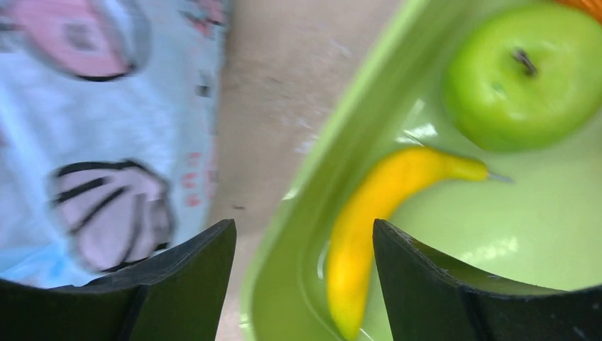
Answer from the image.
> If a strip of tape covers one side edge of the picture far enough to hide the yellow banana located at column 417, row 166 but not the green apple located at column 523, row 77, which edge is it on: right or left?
Left
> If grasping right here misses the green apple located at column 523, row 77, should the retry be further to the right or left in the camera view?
Right
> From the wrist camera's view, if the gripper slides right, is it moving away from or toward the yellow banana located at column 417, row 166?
Toward
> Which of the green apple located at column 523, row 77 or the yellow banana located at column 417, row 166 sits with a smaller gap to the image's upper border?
The green apple
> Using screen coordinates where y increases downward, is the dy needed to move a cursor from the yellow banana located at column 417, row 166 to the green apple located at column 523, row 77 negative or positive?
Negative
